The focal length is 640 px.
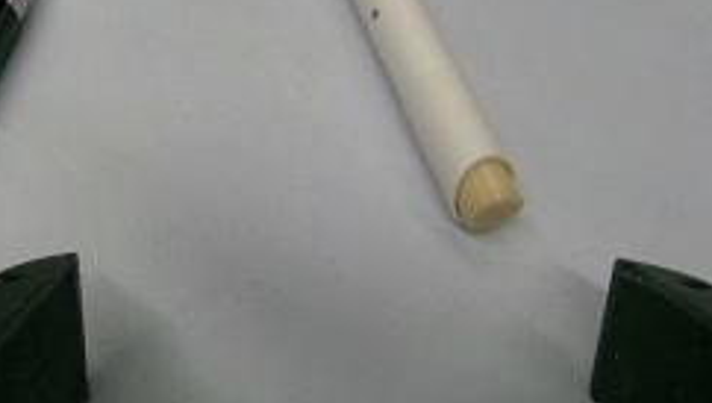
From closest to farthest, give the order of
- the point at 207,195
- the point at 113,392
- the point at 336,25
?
the point at 113,392 → the point at 207,195 → the point at 336,25

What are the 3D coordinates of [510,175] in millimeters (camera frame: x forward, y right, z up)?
(113, 26, 4)

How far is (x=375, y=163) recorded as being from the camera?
0.126 meters

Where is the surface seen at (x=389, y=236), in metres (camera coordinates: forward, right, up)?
(0.117, 0.006, -0.007)

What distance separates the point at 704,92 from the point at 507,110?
4.3cm

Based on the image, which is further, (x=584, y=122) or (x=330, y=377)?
(x=584, y=122)

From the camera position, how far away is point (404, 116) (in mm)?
133

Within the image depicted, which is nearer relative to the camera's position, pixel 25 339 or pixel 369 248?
pixel 25 339

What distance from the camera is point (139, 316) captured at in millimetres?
104

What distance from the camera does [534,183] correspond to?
5.01 inches

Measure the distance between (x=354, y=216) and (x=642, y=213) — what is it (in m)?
0.054

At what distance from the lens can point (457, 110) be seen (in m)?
0.119

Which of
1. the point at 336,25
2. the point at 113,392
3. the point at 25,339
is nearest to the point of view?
the point at 25,339

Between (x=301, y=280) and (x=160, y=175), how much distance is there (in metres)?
0.034

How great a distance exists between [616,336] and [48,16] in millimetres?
128

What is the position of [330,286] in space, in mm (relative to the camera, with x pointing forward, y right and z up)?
(111, -5, -15)

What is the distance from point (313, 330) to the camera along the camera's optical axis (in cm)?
10.6

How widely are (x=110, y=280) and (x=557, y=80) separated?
3.92 inches

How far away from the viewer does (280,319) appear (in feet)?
0.349

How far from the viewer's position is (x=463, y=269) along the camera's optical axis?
0.116 metres

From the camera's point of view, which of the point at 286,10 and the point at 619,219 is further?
the point at 286,10

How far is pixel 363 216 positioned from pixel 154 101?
49 millimetres

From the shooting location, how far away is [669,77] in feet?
0.479
